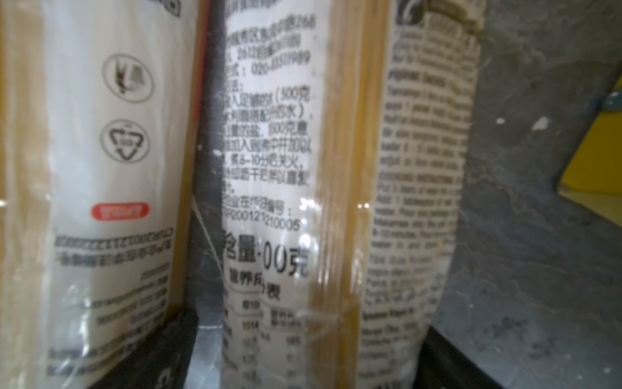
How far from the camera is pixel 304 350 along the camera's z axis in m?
0.06

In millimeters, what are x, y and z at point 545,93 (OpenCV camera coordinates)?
(97, -37, 86)

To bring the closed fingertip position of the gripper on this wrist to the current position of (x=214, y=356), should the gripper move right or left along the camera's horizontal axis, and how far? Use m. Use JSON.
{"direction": "left", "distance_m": 0.037}

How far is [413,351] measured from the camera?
6.7 centimetres

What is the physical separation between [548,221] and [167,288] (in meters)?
0.15

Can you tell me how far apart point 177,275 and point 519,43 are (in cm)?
15.6

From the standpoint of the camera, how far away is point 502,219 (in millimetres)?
92

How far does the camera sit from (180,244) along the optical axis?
84 mm

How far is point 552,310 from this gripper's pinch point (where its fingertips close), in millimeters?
113

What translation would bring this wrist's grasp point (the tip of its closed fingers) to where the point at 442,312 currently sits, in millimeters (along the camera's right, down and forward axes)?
(64, -1, 2)

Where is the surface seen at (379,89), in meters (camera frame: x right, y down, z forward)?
(0.020, -0.025, 0.056)

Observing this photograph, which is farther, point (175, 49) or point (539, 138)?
point (539, 138)

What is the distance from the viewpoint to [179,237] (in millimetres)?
82

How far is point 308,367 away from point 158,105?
3.25 inches

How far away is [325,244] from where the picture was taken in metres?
0.06

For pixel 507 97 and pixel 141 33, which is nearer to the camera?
pixel 141 33

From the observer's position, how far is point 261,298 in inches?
2.60

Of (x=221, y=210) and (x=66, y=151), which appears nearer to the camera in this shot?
(x=66, y=151)

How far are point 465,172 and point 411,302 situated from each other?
0.06 m

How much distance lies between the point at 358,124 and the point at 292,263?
40 millimetres

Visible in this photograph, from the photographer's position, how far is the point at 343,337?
0.194 feet

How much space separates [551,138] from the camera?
8.8cm

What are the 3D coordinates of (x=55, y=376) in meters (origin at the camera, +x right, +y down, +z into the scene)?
(-0.067, 0.047, 0.060)

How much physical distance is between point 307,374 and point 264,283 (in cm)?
2.6
